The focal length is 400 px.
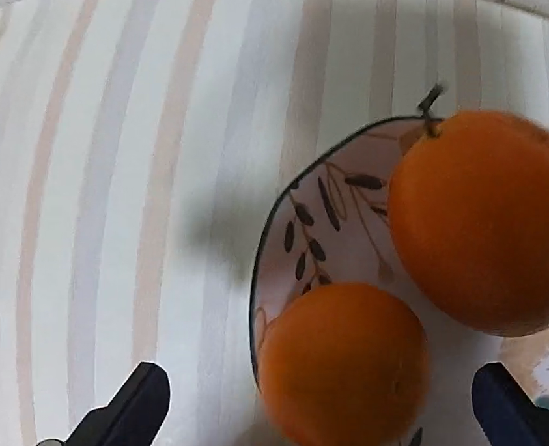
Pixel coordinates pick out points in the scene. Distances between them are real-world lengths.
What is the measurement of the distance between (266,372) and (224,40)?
0.159 metres

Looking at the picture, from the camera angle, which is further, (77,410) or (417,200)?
(77,410)

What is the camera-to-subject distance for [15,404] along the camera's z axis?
179mm

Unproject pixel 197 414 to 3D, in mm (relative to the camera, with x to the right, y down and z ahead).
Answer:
(-38, 89, 170)

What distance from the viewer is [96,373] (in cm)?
17.7

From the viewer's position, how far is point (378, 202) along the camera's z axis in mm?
163

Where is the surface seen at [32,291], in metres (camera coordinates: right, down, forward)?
(-0.132, 0.034, 0.185)

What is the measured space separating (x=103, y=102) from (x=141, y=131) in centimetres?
3.1

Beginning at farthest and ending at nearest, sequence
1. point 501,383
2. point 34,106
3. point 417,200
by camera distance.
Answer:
point 34,106 > point 417,200 > point 501,383

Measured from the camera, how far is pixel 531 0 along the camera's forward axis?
0.552 ft

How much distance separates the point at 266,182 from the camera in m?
0.179

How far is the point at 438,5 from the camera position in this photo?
0.182m

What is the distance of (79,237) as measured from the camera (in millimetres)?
185

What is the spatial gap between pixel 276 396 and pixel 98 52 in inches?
7.80

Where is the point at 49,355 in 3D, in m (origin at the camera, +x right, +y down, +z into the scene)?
(-0.122, 0.067, 0.180)

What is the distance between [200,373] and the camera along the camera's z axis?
172 mm

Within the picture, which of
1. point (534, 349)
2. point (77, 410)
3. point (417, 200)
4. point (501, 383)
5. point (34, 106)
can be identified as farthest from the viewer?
point (34, 106)

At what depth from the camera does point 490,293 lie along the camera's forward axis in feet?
0.329

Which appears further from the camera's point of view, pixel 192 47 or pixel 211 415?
pixel 192 47

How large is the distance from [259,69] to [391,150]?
7.7 centimetres

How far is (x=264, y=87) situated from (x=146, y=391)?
14.3cm

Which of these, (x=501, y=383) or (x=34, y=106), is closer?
(x=501, y=383)

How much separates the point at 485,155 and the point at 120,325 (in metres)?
0.169
